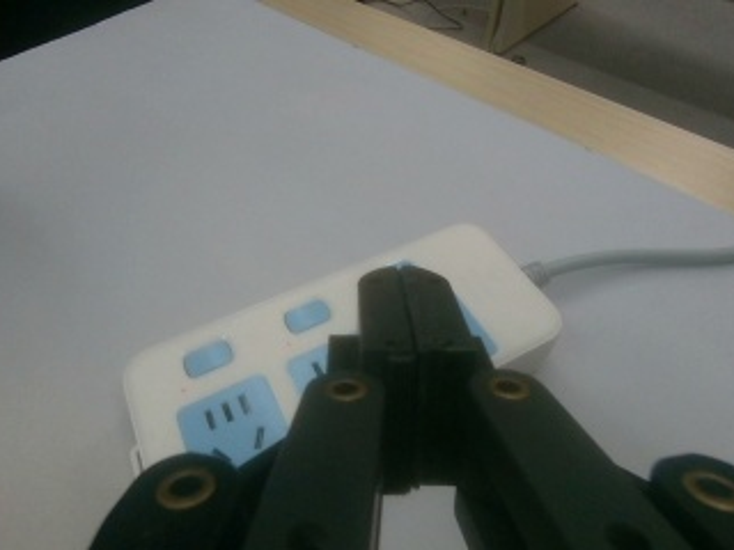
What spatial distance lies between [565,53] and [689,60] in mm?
409

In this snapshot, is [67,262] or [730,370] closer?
[730,370]

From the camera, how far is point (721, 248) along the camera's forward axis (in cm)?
26.4

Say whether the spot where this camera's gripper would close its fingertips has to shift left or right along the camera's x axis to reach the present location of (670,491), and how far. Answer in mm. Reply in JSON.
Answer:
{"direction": "right", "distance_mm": 28}

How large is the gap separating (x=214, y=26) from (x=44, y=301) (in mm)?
273

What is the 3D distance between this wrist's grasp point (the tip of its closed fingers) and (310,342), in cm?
8.5

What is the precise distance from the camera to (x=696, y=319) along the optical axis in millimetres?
236

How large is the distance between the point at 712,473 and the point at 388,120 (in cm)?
29.8

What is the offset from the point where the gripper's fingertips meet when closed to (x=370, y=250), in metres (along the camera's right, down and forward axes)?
(-0.004, -0.021, 0.147)

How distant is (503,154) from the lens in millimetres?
309

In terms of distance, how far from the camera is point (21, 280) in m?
0.248

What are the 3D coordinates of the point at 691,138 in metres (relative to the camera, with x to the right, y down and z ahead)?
(0.230, -0.097, 0.358)

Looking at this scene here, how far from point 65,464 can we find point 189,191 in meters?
0.157

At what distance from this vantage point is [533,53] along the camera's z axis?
1747 millimetres

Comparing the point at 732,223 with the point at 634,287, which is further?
the point at 732,223

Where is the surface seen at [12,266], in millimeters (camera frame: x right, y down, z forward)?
(-186, -4, 254)

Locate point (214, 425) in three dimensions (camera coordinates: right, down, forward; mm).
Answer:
(-53, 52, 171)

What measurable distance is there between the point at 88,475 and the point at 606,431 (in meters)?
0.206

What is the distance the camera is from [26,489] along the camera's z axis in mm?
186

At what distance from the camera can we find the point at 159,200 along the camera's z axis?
0.929ft

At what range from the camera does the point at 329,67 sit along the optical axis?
36.5 cm

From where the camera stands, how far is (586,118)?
0.369 meters

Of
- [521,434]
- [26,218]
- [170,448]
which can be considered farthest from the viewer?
[26,218]

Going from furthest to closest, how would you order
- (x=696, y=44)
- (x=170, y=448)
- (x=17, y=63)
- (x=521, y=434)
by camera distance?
(x=696, y=44)
(x=17, y=63)
(x=170, y=448)
(x=521, y=434)

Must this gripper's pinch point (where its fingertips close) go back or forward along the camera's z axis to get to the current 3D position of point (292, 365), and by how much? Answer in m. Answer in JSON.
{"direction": "forward", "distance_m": 0.073}

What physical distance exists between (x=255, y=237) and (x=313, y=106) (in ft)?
0.395

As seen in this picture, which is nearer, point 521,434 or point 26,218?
point 521,434
